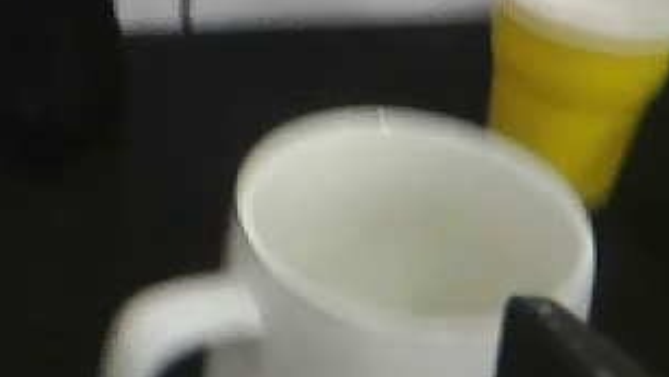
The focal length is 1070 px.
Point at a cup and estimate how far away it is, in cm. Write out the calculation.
Position in the image: (574, 66)
Endpoints: (497, 6), (656, 92)
Apparent span = sqrt((656 - 497)^2 + (92 - 6)^2) = 181 px
Physical span ≈ 6.3 cm
Distance = focal length * physical span / apparent span = 1070 * 6.3 / 181 = 37.2 cm
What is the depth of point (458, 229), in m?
0.269
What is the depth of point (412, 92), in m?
0.466
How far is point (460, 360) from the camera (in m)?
0.213
